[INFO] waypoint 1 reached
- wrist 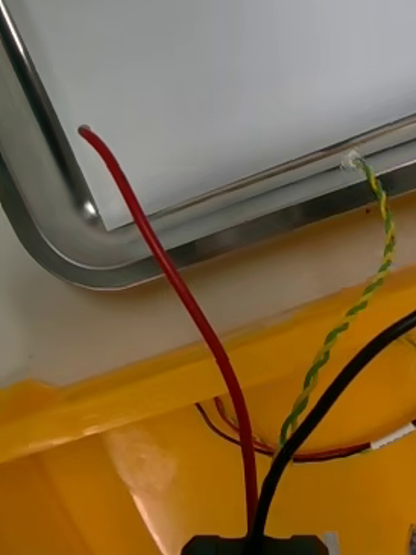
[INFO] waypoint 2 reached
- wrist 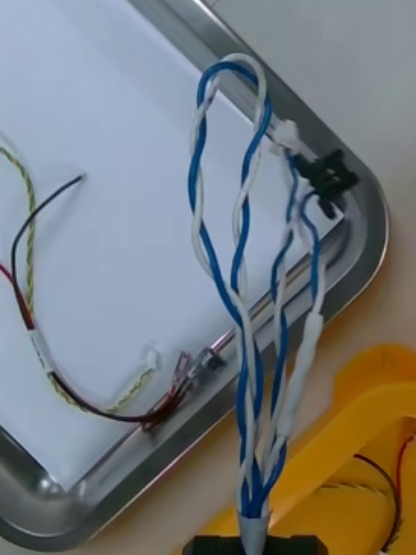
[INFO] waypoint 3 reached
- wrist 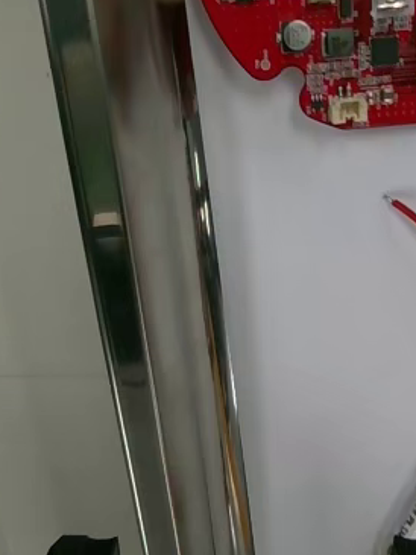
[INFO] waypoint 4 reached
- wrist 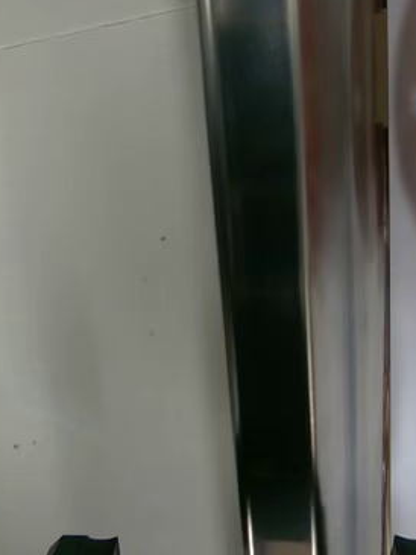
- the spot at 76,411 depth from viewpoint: 12.9 centimeters
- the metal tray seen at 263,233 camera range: 7.4 centimeters
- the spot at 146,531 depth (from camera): 13.7 centimeters
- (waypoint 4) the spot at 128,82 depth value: 10.2 centimeters
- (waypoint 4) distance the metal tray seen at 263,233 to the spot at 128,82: 4.4 centimeters
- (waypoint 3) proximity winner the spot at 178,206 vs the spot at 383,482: The spot at 178,206
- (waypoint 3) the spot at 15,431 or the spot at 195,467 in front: The spot at 195,467
